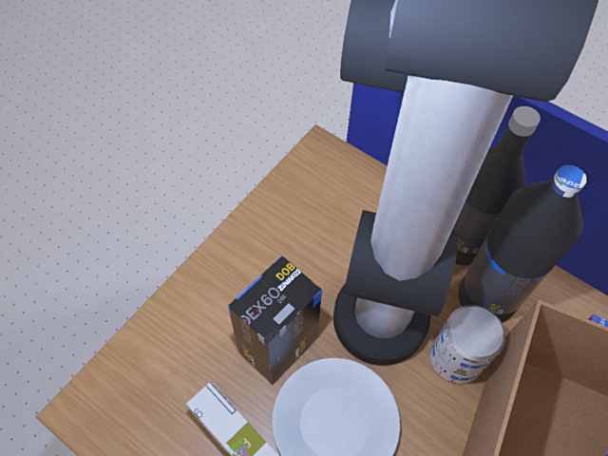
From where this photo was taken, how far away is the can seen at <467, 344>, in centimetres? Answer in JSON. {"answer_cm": 74.2}
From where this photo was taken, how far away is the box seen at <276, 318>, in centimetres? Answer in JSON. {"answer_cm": 68.8}
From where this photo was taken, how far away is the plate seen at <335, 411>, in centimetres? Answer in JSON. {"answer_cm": 80.3}
